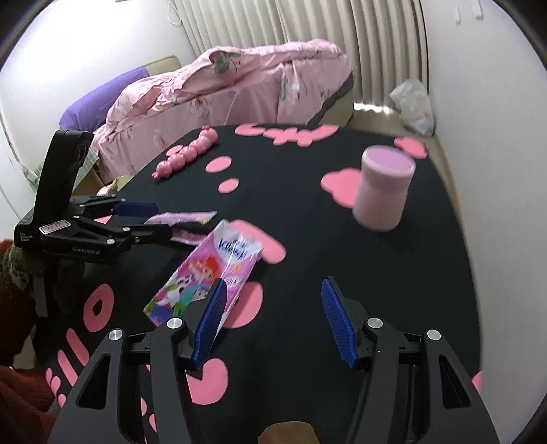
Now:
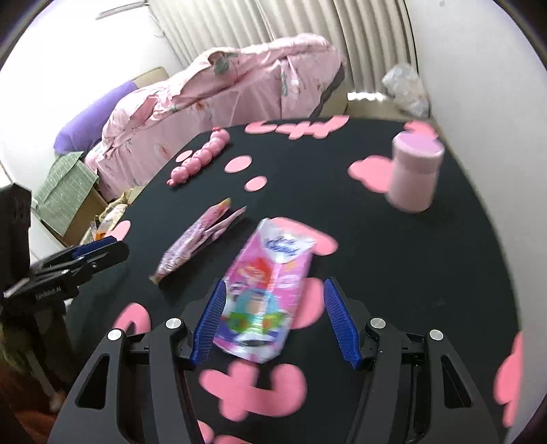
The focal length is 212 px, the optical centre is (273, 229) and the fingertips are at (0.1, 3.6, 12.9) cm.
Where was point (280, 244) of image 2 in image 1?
[232, 246]
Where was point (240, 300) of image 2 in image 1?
[185, 293]
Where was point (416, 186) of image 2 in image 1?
[381, 204]
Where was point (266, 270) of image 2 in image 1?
[213, 269]
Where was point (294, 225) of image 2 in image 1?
[250, 229]
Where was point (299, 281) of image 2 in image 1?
[239, 283]
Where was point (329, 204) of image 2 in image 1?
[291, 213]
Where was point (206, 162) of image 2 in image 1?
[190, 159]
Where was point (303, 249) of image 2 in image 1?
[250, 253]
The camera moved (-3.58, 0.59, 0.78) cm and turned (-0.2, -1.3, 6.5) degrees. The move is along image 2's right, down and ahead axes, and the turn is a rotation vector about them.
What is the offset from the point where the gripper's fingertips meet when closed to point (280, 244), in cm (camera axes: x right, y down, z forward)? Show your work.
In image 1: (232, 246)
Lens distortion: small
With the camera's turn undone = (232, 246) rotated by (0.2, 1.3, -6.5) degrees = (239, 249)
Shift in x = 239 - 280 = -41 px
Pixels from centre = 239 - 273 = -34 px
Depth = (focal length × move right - pixels from centre × move ahead) / shift = (212 × (-3.58) - (-34) × 0.78) / (-41) = (-758.96 - (-26.52)) / (-41) = -732.44 / (-41) = 17.9 cm
Right of the camera = (x - centre x) × depth / focal length = (280 - 273) × 17.9 / 212 = 0.6 cm
Down from the camera = (y - centre y) × depth / focal length = (244 - 229) × 17.9 / 212 = 1.3 cm
From the fingertips = (right, down, depth) - fingertips = (0.6, 1.3, 17.9) - (0.1, 3.6, 12.9) = (0.5, -2.3, 5.0) cm
Between the fingers? no
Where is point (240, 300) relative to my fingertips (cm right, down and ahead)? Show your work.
In image 1: (185, 293)
Lens distortion: too large to triangulate
Depth by eye ≈ 14.7 cm
Right of the camera ≈ -2.5 cm
Down from the camera ≈ 5.2 cm
From the fingertips = (right, down, depth) - fingertips = (-2.5, 5.2, 14.7) - (0.1, 3.6, 12.9) = (-2.6, 1.6, 1.8) cm
Between the fingers? no
